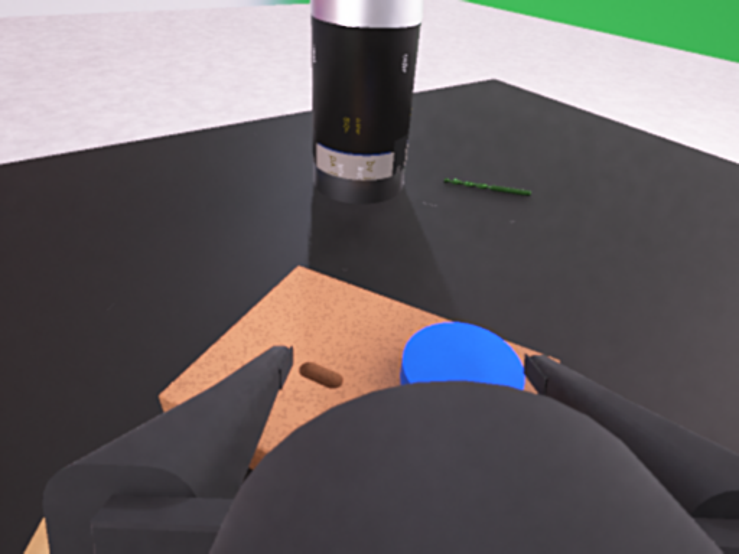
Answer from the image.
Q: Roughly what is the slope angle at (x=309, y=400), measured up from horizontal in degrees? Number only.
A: 0
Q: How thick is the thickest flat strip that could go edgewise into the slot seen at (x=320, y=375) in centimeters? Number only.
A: 0.7
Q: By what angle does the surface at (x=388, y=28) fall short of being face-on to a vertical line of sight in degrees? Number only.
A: 89
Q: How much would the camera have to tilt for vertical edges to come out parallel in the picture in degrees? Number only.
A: 38
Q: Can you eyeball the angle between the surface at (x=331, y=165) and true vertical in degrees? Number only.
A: 0
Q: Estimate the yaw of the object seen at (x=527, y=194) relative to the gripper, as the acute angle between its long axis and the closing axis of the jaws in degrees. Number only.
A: 11
